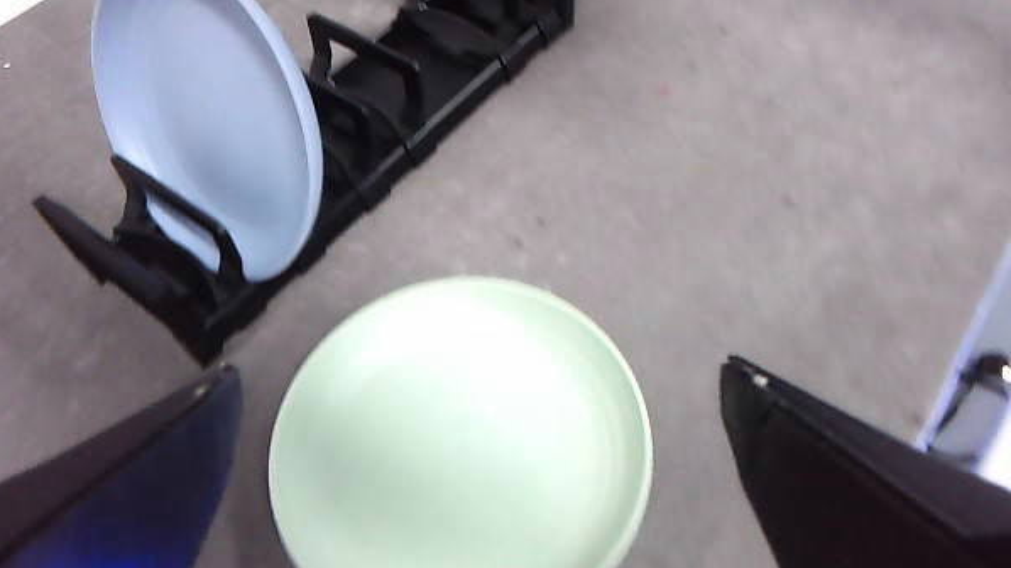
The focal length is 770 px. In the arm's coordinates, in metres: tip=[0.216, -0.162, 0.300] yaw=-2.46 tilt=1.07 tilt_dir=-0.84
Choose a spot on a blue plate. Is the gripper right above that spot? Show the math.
Blue plate: pixel (208, 103)
Going straight down, the gripper lands: below the image
Error right in the image ≈ -0.183 m
Error up in the image ≈ 0.299 m
Image right, in the arm's axes = (cos(yaw), sin(yaw)) = (cos(-2.46), sin(-2.46)) = (-0.777, -0.630)
Image up, in the arm's axes = (-sin(yaw), cos(yaw)) = (0.630, -0.777)
Move = error right · image right + error up · image up = -0.183 · (-0.777, -0.630) + 0.299 · (0.630, -0.777) = (0.331, -0.117) m
Goal = tip + move = (0.216, -0.162) + (0.331, -0.117) = (0.547, -0.279) m
Distance to move = √(0.331² + (-0.117)²) = 0.351 m
Lined up (within 0.02 m)? 0.351 ≥ 0.02, so no
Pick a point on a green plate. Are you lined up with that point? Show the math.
Green plate: pixel (462, 452)
Going straight down, the gripper lands: below the image
Error right in the image ≈ -0.037 m
Error up in the image ≈ 0.115 m
Image right, in the arm's axes = (cos(yaw), sin(yaw)) = (cos(-2.46), sin(-2.46)) = (-0.777, -0.630)
Image up, in the arm's axes = (-sin(yaw), cos(yaw)) = (0.630, -0.777)
Move = error right · image right + error up · image up = -0.037 · (-0.777, -0.630) + 0.115 · (0.630, -0.777) = (0.101, -0.066) m
Goal = tip + move = (0.216, -0.162) + (0.101, -0.066) = (0.317, -0.228) m
Distance to move = √(0.101² + (-0.066)²) = 0.121 m
Lined up (within 0.02 m)? 0.121 ≥ 0.02, so no
